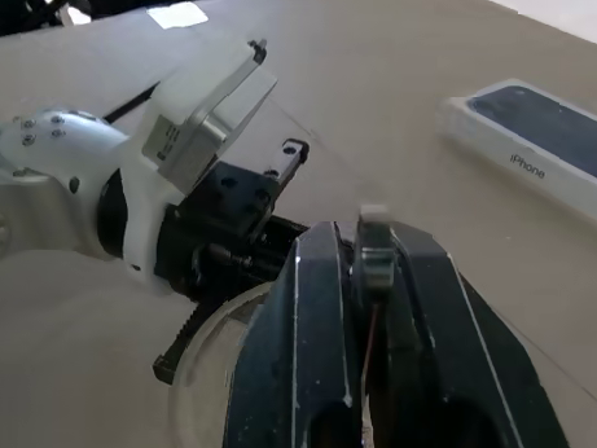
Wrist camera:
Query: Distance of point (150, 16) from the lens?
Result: approx. 648 millimeters
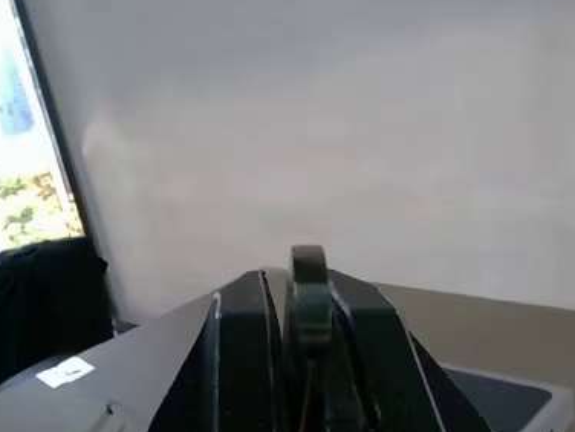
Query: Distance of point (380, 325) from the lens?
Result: approx. 75 millimeters
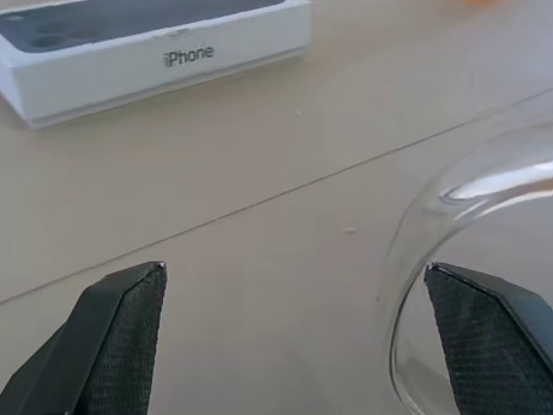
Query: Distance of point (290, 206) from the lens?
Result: approx. 194 millimeters
